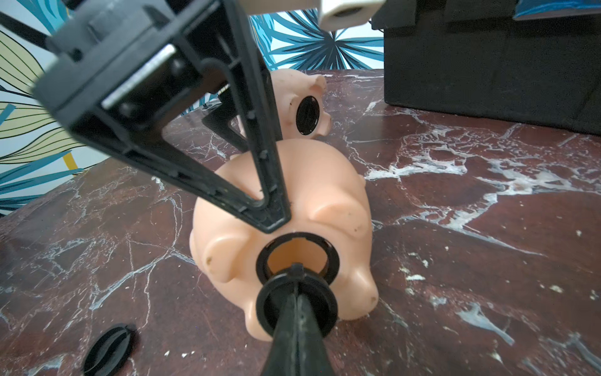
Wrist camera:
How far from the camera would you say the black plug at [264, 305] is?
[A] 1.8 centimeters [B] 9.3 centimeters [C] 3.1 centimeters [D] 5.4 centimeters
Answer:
B
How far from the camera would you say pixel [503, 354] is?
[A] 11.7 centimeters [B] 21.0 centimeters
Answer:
A
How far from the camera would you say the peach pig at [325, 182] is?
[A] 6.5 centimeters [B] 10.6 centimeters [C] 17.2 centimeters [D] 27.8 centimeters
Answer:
B
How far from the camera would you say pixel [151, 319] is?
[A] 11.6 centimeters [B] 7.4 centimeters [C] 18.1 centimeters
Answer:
C
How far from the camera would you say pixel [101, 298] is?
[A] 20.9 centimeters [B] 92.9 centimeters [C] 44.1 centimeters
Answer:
A
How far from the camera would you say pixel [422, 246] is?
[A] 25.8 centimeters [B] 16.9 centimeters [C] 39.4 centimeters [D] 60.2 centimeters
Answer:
B
